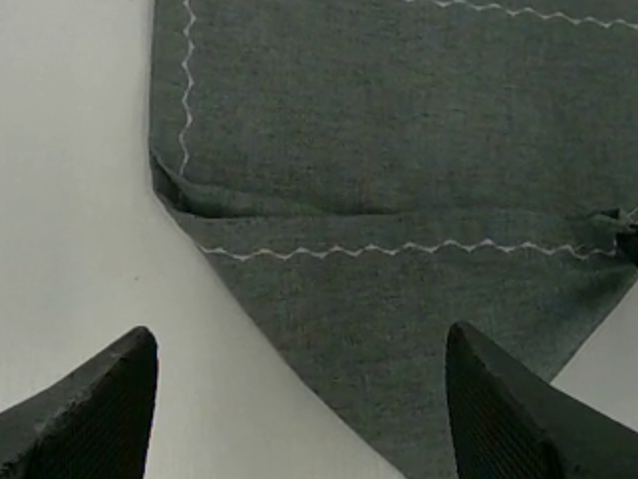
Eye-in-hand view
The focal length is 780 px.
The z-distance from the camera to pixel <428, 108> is 47 centimeters.
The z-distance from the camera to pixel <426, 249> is 45 centimeters.
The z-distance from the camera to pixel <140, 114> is 44 centimeters.
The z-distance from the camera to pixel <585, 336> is 46 centimeters.
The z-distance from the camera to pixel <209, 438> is 41 centimeters.
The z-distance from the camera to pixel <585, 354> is 46 centimeters.
